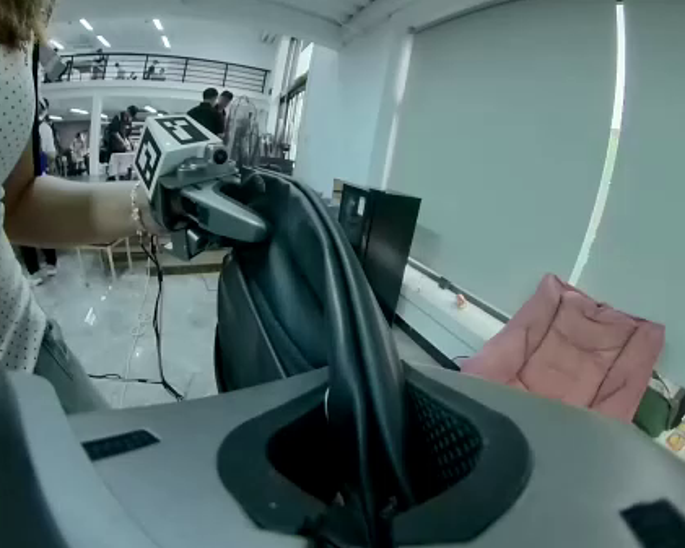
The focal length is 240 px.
Quick one: point column 290, row 150 or the pink chair, which is farther out from the camera? Answer in JSON. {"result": "point column 290, row 150"}
Point column 443, row 129: more than 8 ft from the lens or not? Answer in JSON. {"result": false}
Is point column 184, row 101 more remote from the camera than point column 321, row 15? Answer in JSON. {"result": true}
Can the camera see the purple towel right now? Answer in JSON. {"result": false}
